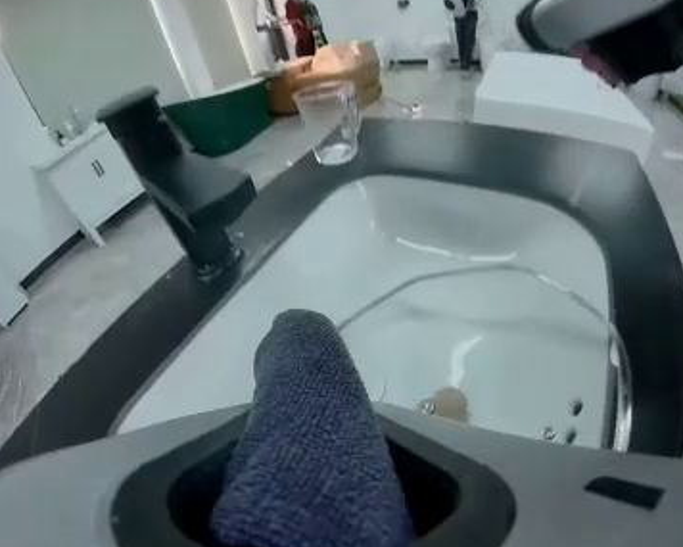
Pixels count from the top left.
> Which lies at the greater depth: pixel column 167, row 37 or the lid located at column 545, row 327? Answer in a sentence.
That's pixel column 167, row 37.
> Which lies at the greater depth: pixel column 471, row 283 or pixel column 365, row 79? Answer in a sentence.
That's pixel column 365, row 79.
> Which lies at the greater depth: pixel column 409, row 273 or pixel column 208, row 112? Answer in a sentence.
That's pixel column 208, row 112.
> Can you tell how far pixel column 277, row 85 is from the camera? Roughly is fine. Tell me briefly.
Estimated at 2.7 m.
